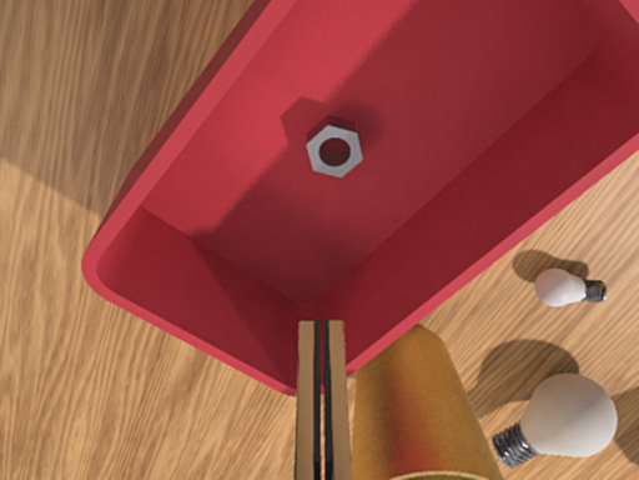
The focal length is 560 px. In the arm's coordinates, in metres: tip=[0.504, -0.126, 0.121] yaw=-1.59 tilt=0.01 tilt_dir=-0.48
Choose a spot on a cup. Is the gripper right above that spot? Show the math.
Cup: at (417, 416)
Where the gripper would land: (318, 76)
Offset right in the picture ~ 0.052 m
Offset up in the picture ~ -0.160 m
Picture right, in the arm's axes = (cos(yaw), sin(yaw)) = (cos(-1.59), sin(-1.59)) = (-0.019, -1.000)
Picture up, in the arm's axes = (-sin(yaw), cos(yaw)) = (1.000, -0.019)
Move = offset right * picture right + offset up * picture up = 0.052 * (-0.019, -1.000) + (-0.160) * (1.000, -0.019) = (-0.161, -0.049) m
Target = tip + move = (0.504, -0.126) + (-0.161, -0.049) = (0.343, -0.175) m
Length of the move = sqrt((-0.161)**2 + (-0.049)**2) = 0.168 m
Lined up (within 0.02 m)? 0.168 >= 0.02, so no
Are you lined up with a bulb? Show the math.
Bulb: at (568, 288)
Where the gripper would land: (318, 76)
Offset right in the picture ~ 0.145 m
Offset up in the picture ~ -0.121 m
Picture right, in the arm's axes = (cos(yaw), sin(yaw)) = (cos(-1.59), sin(-1.59)) = (-0.019, -1.000)
Picture up, in the arm's axes = (-sin(yaw), cos(yaw)) = (1.000, -0.019)
Move = offset right * picture right + offset up * picture up = 0.145 * (-0.019, -1.000) + (-0.121) * (1.000, -0.019) = (-0.124, -0.143) m
Target = tip + move = (0.504, -0.126) + (-0.124, -0.143) = (0.380, -0.269) m
Length of the move = sqrt((-0.124)**2 + (-0.143)**2) = 0.189 m
Lined up (within 0.02 m)? 0.189 >= 0.02, so no
